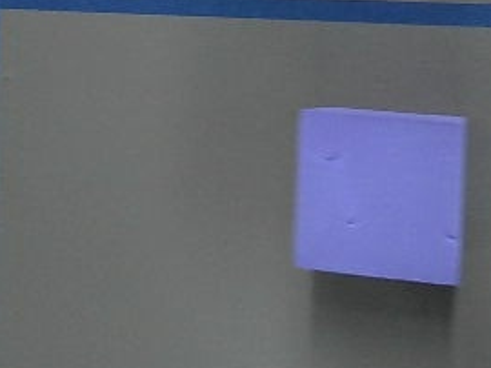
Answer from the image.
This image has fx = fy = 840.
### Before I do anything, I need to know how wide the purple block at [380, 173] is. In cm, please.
about 6.2 cm

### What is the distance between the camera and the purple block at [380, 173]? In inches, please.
about 12.2 in

